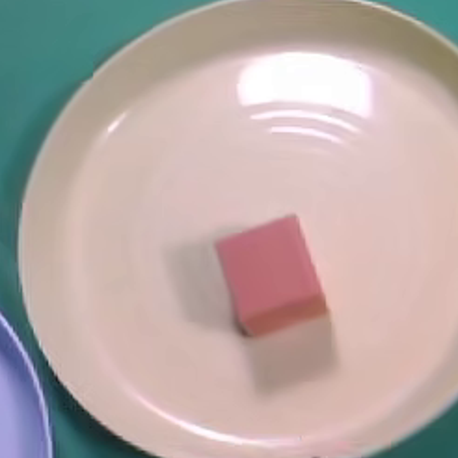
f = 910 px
The estimated width of the cube is 31 millimeters.
The nearer to the camera, of the plate at x=324, y=110 and the cube, is the cube.
The Euclidean distance from the plate at x=324, y=110 to the cube at x=267, y=263 measures 86 millimeters.
